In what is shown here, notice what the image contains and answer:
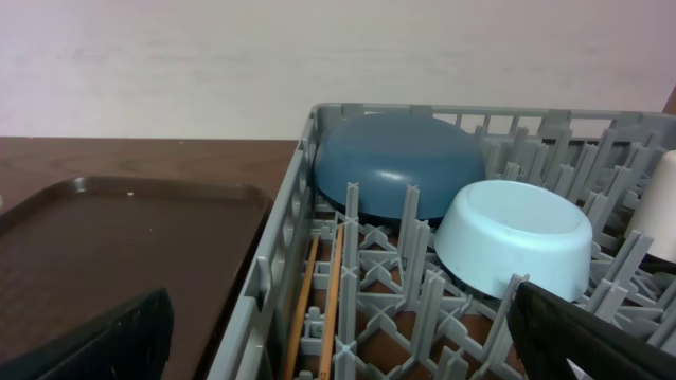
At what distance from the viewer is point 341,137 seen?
37.9cm

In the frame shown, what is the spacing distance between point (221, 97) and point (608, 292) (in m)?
0.567

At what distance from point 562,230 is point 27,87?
0.795 meters

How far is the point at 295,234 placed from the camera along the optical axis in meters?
0.289

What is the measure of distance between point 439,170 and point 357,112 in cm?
19.8

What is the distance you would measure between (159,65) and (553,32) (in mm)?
632

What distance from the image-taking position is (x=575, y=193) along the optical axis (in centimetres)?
45.1

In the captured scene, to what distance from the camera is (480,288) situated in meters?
0.254

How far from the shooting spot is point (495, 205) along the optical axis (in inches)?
10.49

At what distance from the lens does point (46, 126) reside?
2.015 feet

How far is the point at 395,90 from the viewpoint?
0.576m

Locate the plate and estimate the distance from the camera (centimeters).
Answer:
[396, 159], 33.0 centimeters

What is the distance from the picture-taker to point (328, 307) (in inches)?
11.10

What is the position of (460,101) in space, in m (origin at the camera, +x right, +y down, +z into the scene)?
(0.208, -0.151, 0.583)

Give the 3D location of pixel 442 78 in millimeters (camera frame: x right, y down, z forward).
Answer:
(172, -184, 566)

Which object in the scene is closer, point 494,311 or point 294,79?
point 494,311

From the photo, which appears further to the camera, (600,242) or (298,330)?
(600,242)

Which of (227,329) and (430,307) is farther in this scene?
(430,307)
